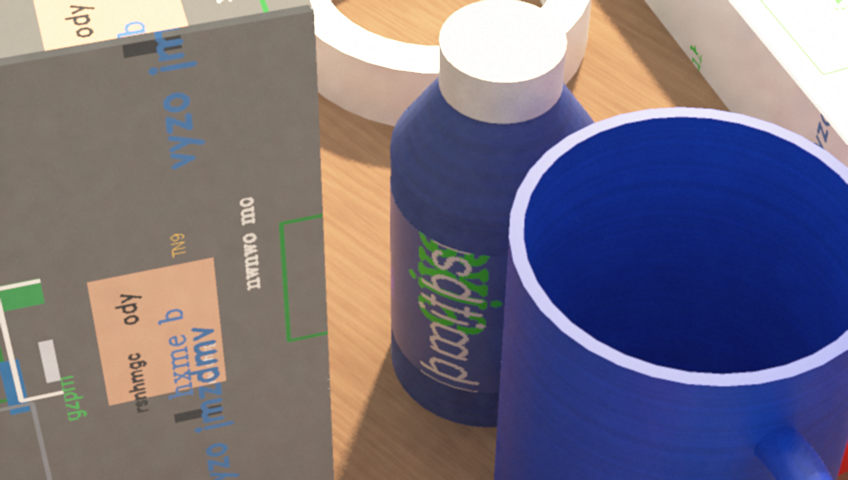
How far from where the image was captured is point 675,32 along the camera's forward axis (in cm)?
61.2

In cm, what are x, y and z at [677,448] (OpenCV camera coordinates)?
(5.2, 4.3, 38.2)

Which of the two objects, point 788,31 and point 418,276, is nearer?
point 418,276

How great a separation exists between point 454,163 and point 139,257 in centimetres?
14.1

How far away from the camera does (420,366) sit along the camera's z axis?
0.50 metres

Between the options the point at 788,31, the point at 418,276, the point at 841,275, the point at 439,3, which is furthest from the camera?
the point at 439,3

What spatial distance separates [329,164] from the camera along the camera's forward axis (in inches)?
22.54

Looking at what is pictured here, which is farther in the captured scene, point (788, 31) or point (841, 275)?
point (788, 31)

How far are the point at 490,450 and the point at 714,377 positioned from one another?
0.14 m

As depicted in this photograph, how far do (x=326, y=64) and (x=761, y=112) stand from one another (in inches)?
5.34

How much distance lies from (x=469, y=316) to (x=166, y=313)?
6.03 inches

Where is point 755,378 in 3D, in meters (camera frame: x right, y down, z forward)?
(0.066, 0.027, 0.368)

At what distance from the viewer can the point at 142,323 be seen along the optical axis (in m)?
0.33

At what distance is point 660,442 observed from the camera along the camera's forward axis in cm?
38.2

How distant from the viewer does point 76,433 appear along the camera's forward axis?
34.5cm

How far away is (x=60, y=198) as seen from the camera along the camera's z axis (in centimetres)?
30.2

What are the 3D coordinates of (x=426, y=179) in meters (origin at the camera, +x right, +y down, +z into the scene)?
(0.001, -0.015, 0.449)

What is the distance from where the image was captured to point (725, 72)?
1.921 ft

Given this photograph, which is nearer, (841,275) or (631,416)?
(631,416)

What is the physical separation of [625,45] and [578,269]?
0.18 m

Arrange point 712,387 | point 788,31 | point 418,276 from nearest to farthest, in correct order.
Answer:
point 712,387 < point 418,276 < point 788,31

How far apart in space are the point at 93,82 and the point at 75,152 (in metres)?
0.01

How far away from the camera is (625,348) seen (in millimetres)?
479
